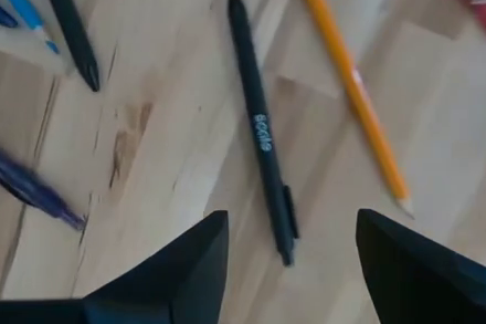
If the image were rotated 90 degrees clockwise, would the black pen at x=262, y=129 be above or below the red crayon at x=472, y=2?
above
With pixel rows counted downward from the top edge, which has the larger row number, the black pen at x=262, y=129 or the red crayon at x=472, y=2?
the black pen
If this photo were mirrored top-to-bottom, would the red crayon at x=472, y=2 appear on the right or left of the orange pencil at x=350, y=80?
right
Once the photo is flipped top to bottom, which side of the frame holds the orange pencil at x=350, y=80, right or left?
right
